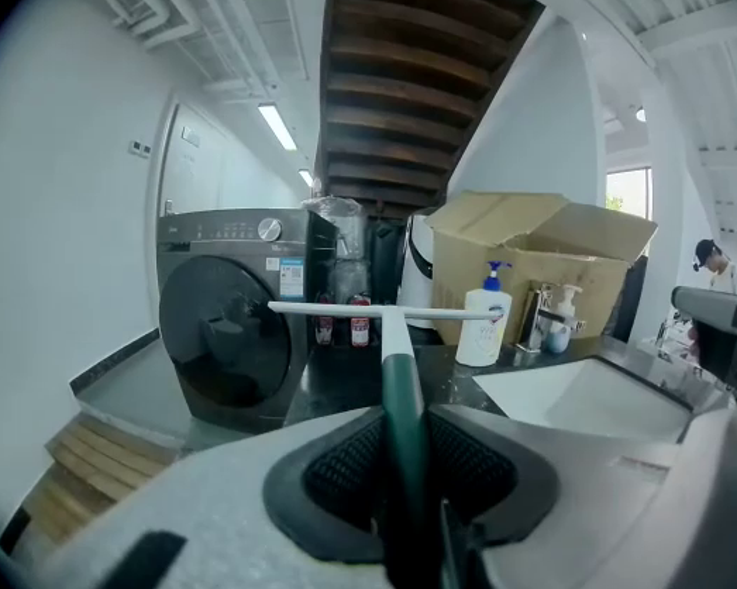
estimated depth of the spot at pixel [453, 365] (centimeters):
36.1
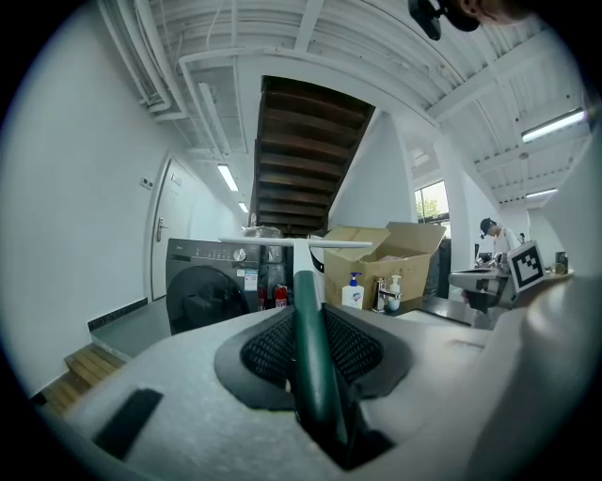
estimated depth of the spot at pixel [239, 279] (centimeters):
68.8
